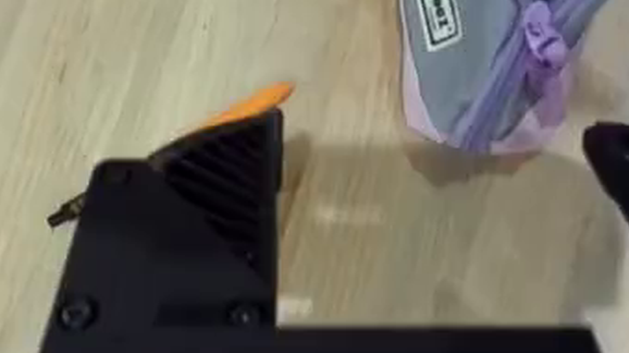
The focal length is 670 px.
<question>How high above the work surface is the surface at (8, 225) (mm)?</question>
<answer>0 mm.</answer>
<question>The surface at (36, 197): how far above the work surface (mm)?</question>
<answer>0 mm.</answer>
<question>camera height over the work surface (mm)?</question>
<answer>349 mm.</answer>
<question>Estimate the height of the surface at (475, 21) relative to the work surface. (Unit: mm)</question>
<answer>71 mm.</answer>
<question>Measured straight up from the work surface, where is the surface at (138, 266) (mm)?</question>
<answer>258 mm.</answer>
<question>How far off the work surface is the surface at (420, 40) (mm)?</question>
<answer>39 mm.</answer>
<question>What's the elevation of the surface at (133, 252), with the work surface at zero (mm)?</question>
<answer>255 mm.</answer>
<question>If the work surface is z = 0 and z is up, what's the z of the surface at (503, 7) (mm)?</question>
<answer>86 mm.</answer>
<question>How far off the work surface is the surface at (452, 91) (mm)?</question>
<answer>50 mm.</answer>
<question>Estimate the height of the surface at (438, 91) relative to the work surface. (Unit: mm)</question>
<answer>43 mm.</answer>
